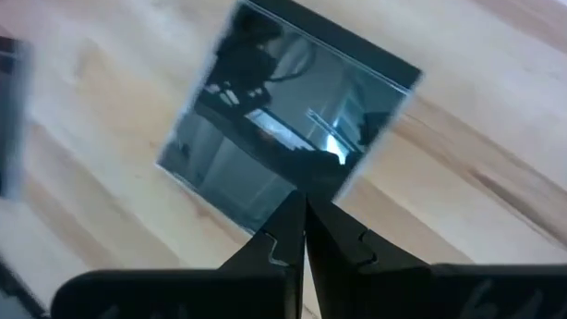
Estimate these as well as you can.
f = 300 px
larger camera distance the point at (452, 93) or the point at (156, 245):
the point at (156, 245)
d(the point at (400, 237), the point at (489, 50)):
11.5 centimetres
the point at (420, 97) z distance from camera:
17.2 centimetres
